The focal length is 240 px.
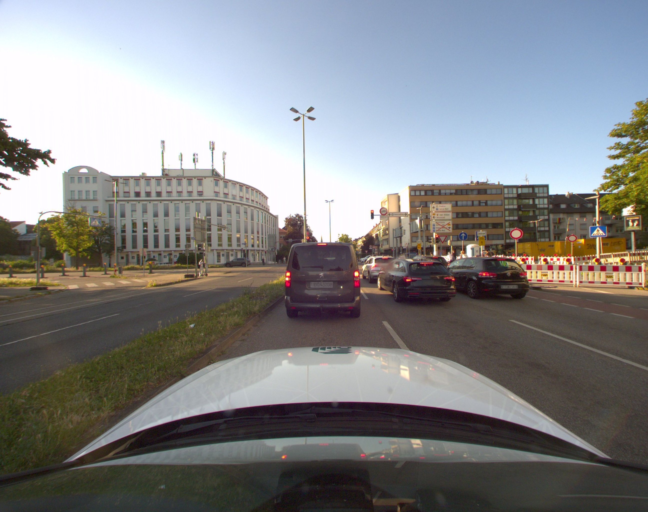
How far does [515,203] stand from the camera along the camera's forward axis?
60.3 m

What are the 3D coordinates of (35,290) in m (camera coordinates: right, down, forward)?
(-19.68, 2.41, 16.26)

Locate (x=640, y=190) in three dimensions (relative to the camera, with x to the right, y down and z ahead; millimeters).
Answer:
(17980, -3646, 13966)

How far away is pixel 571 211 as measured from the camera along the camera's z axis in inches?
2374

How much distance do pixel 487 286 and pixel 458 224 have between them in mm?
58816

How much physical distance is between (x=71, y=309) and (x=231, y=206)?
56348mm

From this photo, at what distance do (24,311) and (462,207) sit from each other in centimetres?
6848

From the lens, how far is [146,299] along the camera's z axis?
1019 centimetres

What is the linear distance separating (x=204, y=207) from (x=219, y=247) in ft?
32.4

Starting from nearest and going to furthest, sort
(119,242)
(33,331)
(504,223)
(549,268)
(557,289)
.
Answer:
(33,331) < (557,289) < (549,268) < (119,242) < (504,223)

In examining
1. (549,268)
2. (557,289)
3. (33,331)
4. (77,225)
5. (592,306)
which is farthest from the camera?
(77,225)

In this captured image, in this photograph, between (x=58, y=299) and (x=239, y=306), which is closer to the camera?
(x=239, y=306)

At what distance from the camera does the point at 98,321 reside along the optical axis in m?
6.37

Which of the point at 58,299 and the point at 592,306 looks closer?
the point at 592,306

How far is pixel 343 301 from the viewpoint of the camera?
225 inches

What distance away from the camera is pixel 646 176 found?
447 inches

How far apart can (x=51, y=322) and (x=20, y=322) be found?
1.40 meters

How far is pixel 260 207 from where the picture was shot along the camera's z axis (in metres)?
70.6

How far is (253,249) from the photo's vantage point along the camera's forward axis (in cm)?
6849

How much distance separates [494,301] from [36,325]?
13.1 m

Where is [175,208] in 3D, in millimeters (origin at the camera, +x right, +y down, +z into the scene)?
(-37259, -11112, 58833)

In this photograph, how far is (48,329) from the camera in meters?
5.75
